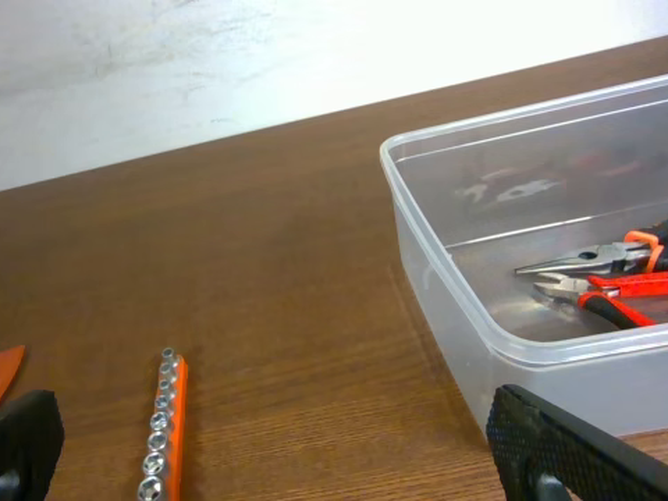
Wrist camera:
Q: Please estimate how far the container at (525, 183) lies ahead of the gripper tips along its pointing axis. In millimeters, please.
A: 237 millimeters
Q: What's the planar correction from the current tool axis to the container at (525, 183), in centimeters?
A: right by 17.5 centimeters, down by 2.4 centimeters
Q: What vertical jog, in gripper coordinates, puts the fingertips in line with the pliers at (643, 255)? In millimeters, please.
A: down by 57 millimeters
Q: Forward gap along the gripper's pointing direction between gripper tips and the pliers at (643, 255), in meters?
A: 0.189 meters
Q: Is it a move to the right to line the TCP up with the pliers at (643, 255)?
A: yes
